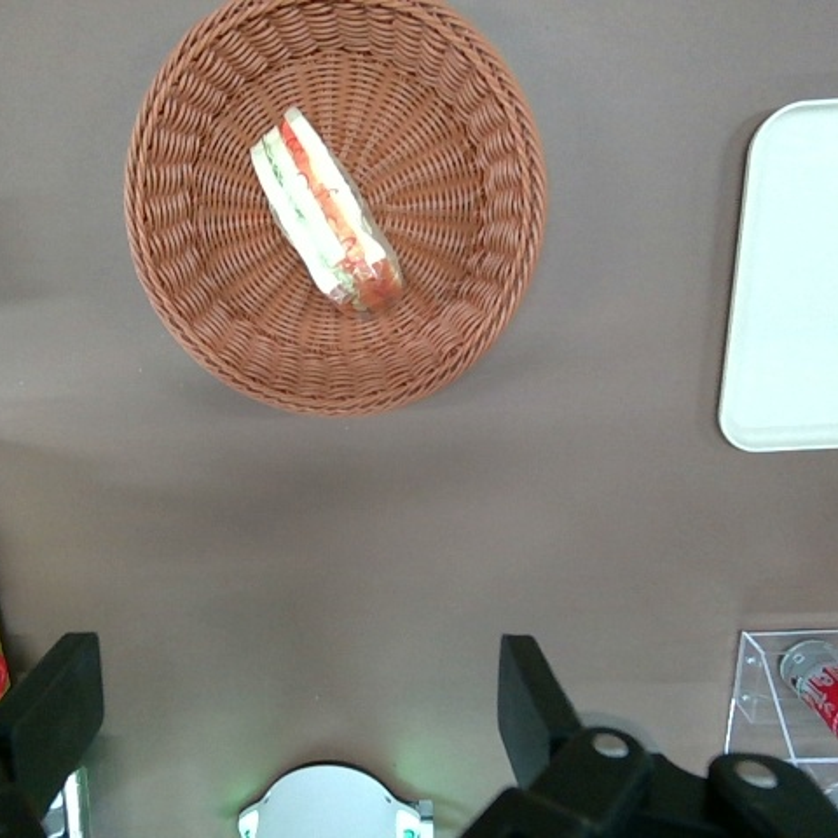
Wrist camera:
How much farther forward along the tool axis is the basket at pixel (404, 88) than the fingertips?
0.361 m
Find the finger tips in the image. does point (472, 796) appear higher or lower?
Lower
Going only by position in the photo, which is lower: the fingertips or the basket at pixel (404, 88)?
The fingertips
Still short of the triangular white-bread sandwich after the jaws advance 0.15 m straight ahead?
Yes
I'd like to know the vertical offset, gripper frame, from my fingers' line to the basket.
0.238 m up
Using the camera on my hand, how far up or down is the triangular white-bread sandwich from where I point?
0.141 m up
